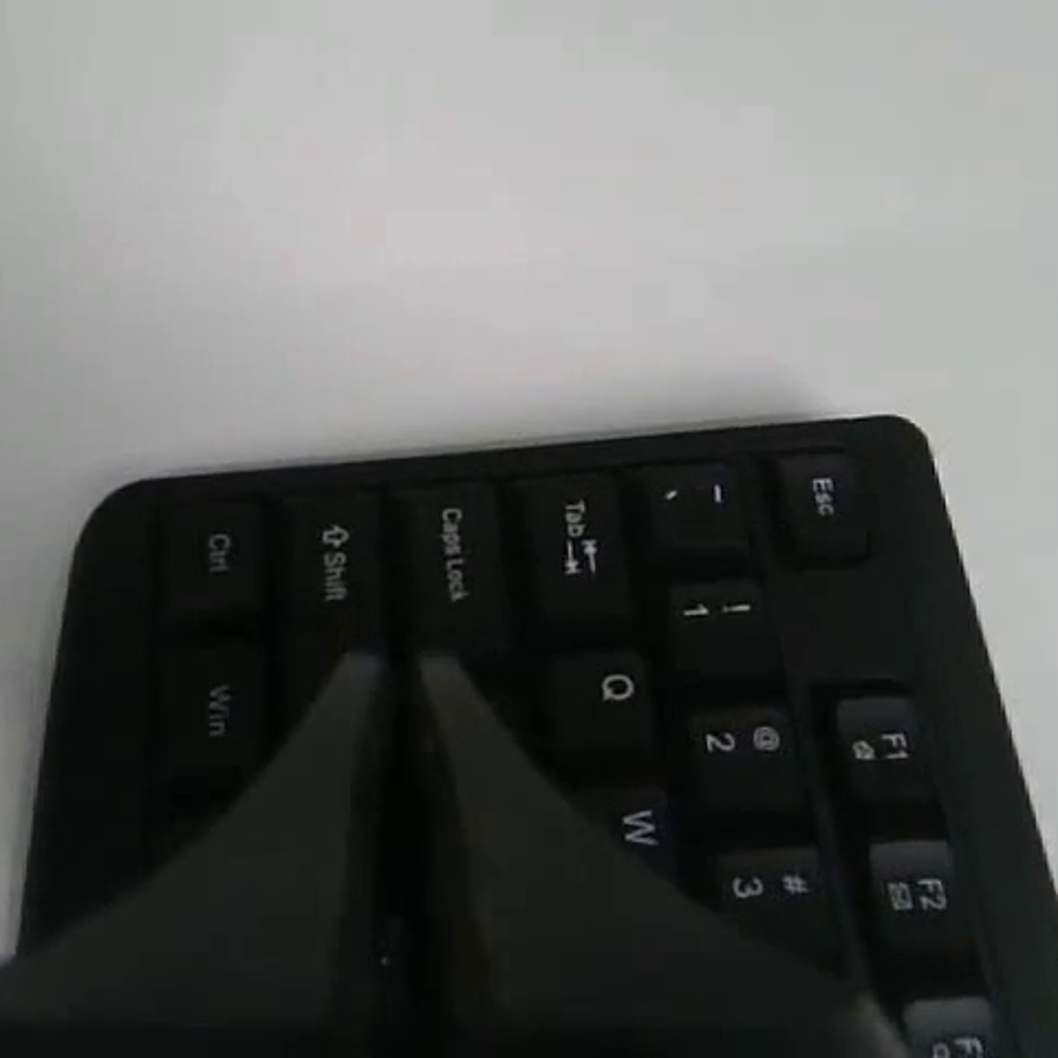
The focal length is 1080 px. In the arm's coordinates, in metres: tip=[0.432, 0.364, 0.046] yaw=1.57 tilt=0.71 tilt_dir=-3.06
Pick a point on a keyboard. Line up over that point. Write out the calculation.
Keyboard: at (717, 627)
Going straight down, the gripper lands at: (407, 818)
Offset right in the image ≈ 0.046 m
Offset up in the image ≈ 0.027 m
Image right, in the arm's axes = (cos(yaw), sin(yaw)) = (cos(1.57), sin(1.57)) = (0.001, 1.000)
Image up, in the arm's axes = (-sin(yaw), cos(yaw)) = (-1.000, 0.001)
Move = offset right × image right + offset up × image up = 0.046 × (0.001, 1.000) + 0.027 × (-1.000, 0.001) = (-0.027, 0.046) m
Goal = tip + move = (0.432, 0.364) + (-0.027, 0.046) = (0.405, 0.410) m
Length of the move = √((-0.027)² + 0.046²) = 0.053 m
Lined up before moving (within 0.02 m)? 0.053 ≥ 0.02, so no
